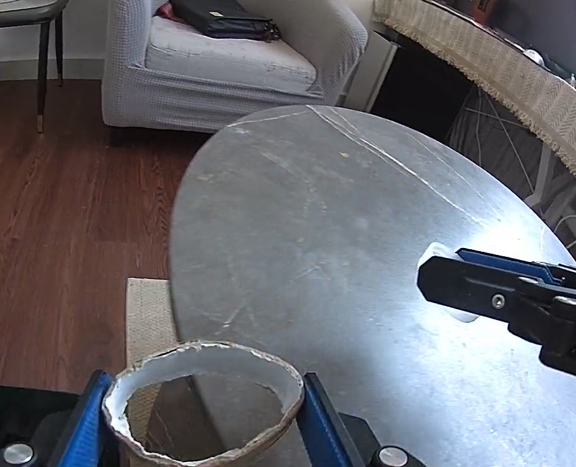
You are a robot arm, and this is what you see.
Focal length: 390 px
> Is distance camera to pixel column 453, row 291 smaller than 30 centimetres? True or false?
true
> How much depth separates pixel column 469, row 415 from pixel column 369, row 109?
140.8 centimetres
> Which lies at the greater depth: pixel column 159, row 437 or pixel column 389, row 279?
pixel column 159, row 437
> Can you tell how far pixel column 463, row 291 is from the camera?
14.0 centimetres
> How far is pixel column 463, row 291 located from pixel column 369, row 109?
157.6 centimetres
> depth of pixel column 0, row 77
123.1 centimetres
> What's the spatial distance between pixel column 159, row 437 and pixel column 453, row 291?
46.2 centimetres
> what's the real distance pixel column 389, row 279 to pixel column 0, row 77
175.5 centimetres
